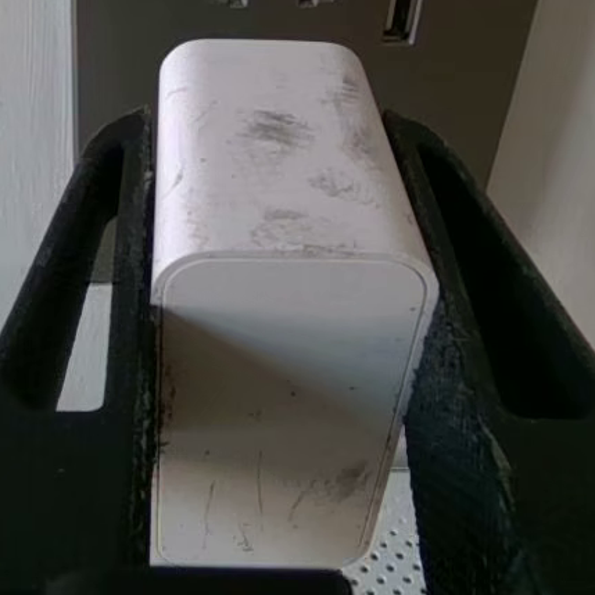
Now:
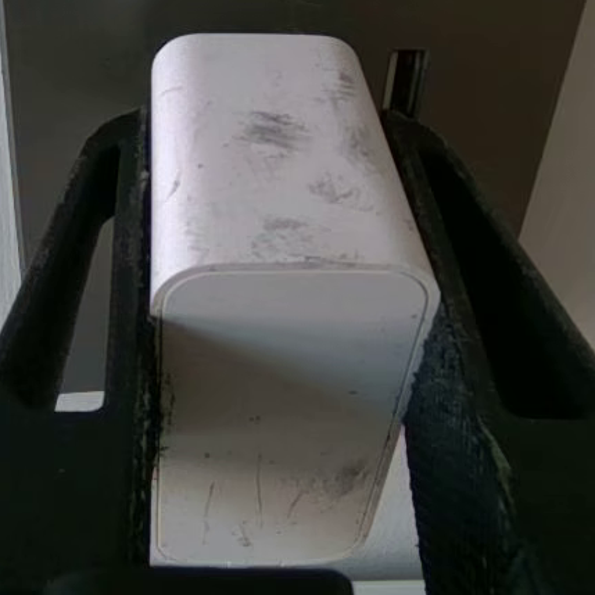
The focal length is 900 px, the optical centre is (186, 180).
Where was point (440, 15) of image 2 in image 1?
out of view
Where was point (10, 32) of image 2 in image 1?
out of view
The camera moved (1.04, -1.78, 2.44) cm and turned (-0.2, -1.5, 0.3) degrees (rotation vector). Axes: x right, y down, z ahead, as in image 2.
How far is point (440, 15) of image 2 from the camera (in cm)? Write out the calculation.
In image 1: out of view, so can't triangulate
Depth ≈ 13.0 cm
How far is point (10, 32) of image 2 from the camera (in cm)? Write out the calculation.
In image 1: out of view, so can't triangulate
Depth ≈ 12.6 cm
